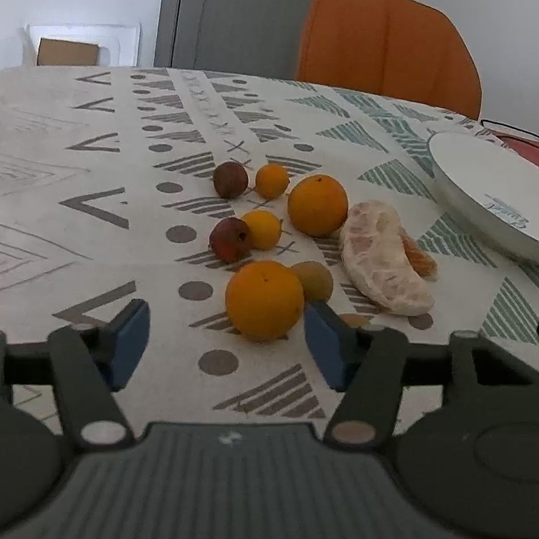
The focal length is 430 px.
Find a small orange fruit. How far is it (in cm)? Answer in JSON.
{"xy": [318, 203], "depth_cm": 26.7}
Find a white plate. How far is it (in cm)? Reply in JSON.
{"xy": [496, 190], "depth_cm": 38.4}
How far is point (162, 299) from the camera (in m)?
0.212
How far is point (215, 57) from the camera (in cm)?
167.1
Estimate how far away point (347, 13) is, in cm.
75.5
